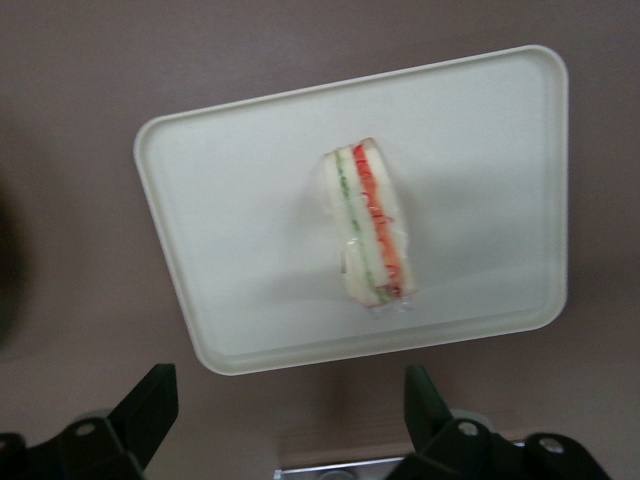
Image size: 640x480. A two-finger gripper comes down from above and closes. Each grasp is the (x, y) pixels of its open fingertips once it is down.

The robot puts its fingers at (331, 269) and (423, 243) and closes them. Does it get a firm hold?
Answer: Yes

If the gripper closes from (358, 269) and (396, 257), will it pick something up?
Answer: No

